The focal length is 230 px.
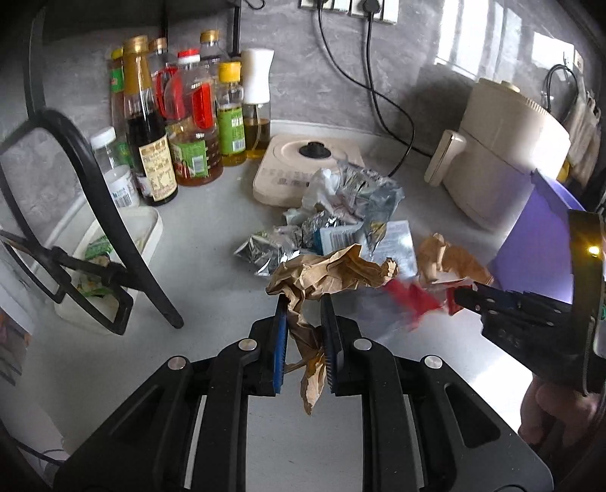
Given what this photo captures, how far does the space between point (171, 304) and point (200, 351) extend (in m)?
0.05

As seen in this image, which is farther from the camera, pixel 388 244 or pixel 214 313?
pixel 388 244

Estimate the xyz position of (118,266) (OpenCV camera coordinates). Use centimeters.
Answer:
(-14.2, 1.8, 13.8)

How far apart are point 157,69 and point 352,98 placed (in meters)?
0.37

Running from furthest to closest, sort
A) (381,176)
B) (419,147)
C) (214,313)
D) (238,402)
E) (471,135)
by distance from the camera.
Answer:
(419,147) > (471,135) > (381,176) > (214,313) > (238,402)

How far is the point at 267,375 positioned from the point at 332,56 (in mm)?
477

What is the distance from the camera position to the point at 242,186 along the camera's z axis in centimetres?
34.6

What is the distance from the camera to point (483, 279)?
0.21 meters

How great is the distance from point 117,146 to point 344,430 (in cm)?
41.5

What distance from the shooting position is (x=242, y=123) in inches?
13.89

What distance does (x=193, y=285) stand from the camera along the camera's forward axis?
0.720 feet

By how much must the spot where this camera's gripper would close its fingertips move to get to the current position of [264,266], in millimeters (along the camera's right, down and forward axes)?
(-34, -14, 77)

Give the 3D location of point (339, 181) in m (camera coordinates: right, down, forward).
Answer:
(0.041, -0.069, 0.250)

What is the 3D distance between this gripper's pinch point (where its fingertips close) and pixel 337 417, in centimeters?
11.0

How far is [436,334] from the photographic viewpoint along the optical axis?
0.658 ft

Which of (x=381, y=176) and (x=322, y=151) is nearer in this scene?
(x=381, y=176)

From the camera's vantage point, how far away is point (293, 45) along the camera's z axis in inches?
12.45

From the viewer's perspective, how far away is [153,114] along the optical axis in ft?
0.72

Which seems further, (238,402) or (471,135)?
(471,135)

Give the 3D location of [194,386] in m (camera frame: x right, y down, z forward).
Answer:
(-0.036, 0.048, 0.061)

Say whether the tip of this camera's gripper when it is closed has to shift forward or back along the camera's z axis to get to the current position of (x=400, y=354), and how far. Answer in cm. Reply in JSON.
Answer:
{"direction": "forward", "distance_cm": 5.7}

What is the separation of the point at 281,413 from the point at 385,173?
42.4 centimetres

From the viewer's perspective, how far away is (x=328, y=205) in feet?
0.84

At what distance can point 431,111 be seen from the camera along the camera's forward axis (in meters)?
0.39

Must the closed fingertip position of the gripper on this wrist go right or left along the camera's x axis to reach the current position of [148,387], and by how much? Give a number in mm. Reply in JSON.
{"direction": "left", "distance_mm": 47}

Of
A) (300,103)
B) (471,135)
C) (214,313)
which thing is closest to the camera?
(214,313)

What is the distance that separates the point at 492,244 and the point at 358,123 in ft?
1.16
